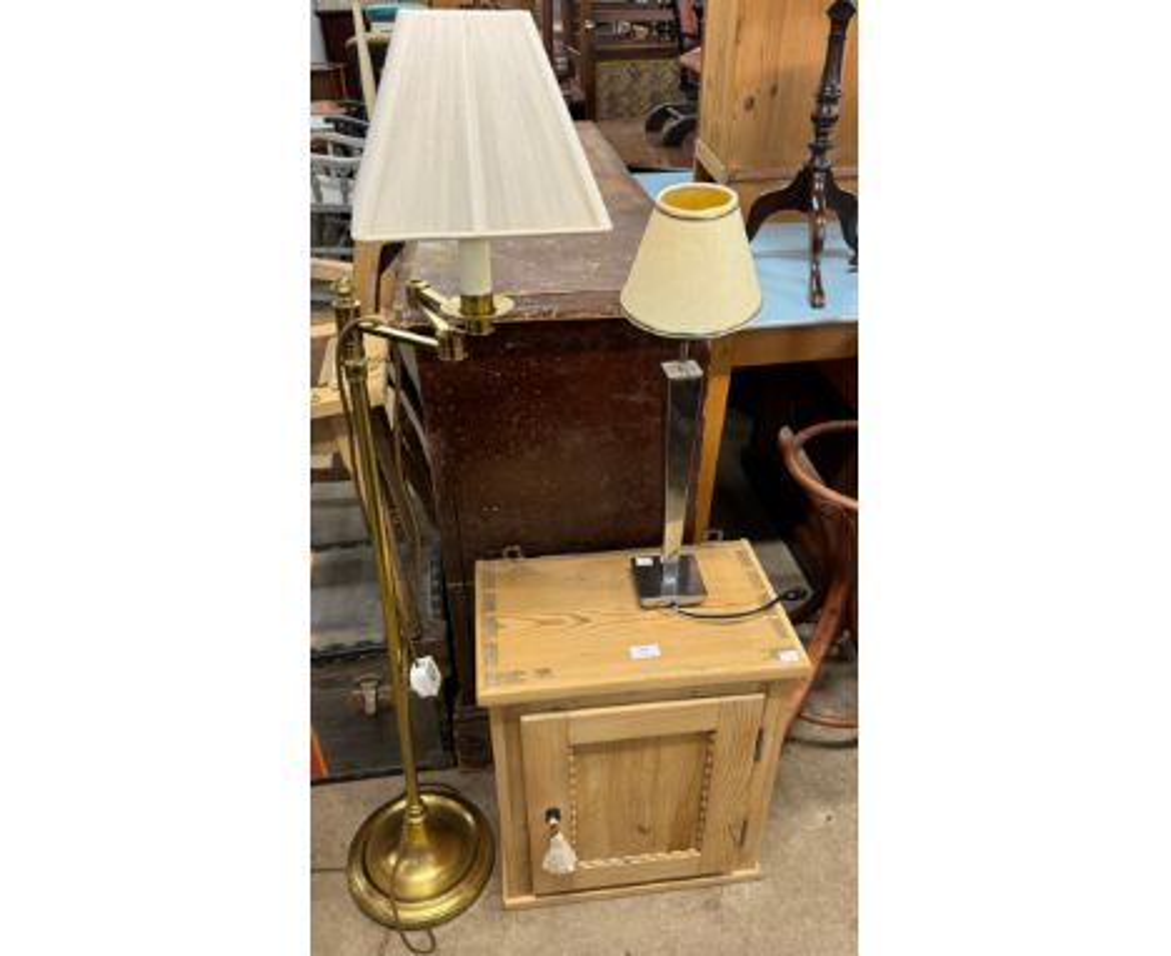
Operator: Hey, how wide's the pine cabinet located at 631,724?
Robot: 0.4 m
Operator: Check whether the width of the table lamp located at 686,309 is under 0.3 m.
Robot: yes
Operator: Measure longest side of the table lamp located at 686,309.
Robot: 0.5 m
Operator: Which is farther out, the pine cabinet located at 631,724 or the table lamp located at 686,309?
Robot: the pine cabinet
